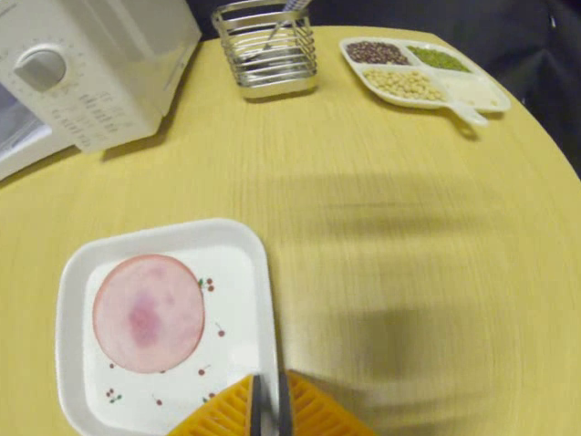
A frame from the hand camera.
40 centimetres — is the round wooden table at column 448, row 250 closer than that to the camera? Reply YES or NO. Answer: YES
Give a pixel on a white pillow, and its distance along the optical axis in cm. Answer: Not in this picture
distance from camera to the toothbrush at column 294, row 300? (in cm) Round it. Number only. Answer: Not in view
